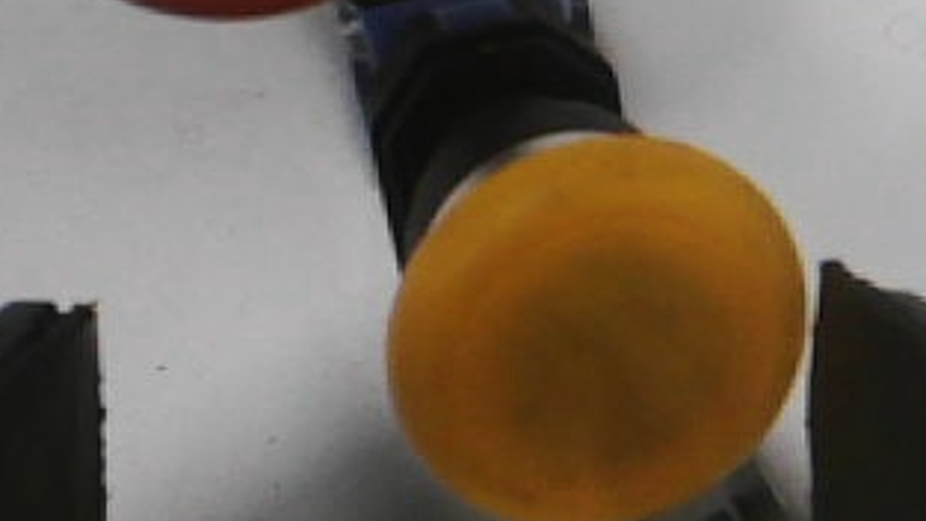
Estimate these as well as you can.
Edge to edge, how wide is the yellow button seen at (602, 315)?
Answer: Best guess: 3.7 cm.
